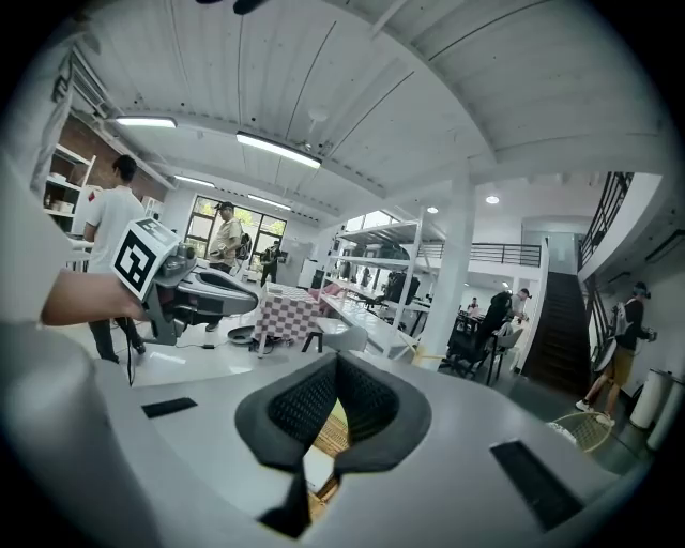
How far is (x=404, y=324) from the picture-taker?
3415 mm

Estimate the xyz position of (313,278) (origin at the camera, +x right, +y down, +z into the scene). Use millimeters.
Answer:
(-1021, 299, 5840)

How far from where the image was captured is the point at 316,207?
4.122 metres

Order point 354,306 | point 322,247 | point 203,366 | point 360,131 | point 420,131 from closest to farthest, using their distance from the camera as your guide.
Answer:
point 203,366 → point 420,131 → point 360,131 → point 354,306 → point 322,247

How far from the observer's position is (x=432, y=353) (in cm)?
143.1

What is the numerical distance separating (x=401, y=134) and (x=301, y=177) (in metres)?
2.185

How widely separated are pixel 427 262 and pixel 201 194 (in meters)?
6.728

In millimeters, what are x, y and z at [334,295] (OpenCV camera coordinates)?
(-148, 571, 3605)

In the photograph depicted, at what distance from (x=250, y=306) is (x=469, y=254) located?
6.648ft

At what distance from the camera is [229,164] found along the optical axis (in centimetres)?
271.7

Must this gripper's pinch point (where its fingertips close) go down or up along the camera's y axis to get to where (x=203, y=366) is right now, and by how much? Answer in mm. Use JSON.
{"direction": "down", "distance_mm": 868}

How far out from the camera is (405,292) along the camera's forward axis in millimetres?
1431

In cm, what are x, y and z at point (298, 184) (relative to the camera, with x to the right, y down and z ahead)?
(-97.7, -196.0, 336.8)

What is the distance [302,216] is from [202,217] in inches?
138.58

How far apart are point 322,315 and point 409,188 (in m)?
3.261

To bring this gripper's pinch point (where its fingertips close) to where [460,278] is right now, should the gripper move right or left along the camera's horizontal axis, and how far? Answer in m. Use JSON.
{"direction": "right", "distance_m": 1.256}

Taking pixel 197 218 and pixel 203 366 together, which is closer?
pixel 203 366

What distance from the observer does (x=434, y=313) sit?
60.85 inches

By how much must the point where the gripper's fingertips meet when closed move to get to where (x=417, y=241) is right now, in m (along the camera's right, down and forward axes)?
(0.733, -0.330, 1.324)

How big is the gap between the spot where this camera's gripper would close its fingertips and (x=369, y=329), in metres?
1.936

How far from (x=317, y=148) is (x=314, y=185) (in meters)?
1.250

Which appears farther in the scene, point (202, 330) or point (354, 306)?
point (354, 306)

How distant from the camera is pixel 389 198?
8.744 ft

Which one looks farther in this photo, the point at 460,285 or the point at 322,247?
the point at 322,247

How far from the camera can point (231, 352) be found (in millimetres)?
1509

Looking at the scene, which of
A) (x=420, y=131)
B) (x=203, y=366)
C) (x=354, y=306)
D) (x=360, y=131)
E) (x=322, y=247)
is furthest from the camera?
(x=322, y=247)

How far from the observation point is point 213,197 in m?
4.392
